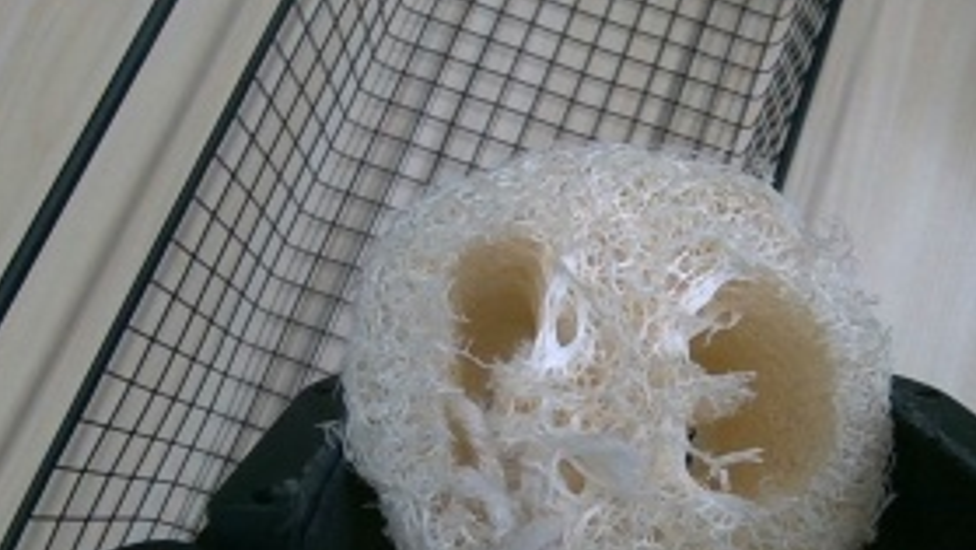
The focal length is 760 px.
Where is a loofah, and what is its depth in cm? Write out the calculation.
Location: (617, 362)
Edge pixels: (346, 428), (888, 406)
Apparent span = sqrt((888 - 346)^2 + (428 - 406)^2) = 542 px
True span ≈ 5.9 cm
Depth = focal length * true span / apparent span = 760 * 5.9 / 542 = 8.3 cm
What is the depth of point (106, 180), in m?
0.277
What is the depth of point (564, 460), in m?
0.078
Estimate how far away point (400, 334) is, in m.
0.081
